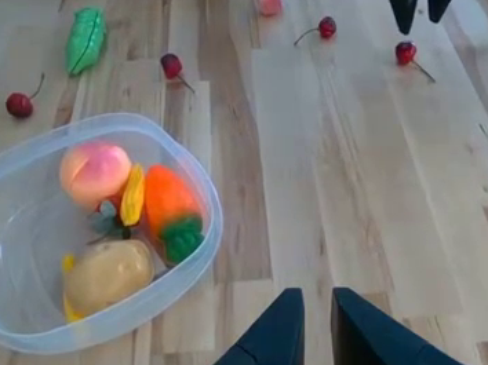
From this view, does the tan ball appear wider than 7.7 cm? no
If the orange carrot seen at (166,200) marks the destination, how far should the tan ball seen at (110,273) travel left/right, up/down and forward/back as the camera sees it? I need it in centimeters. right 2.5 cm, up 4.9 cm and forward 4.0 cm
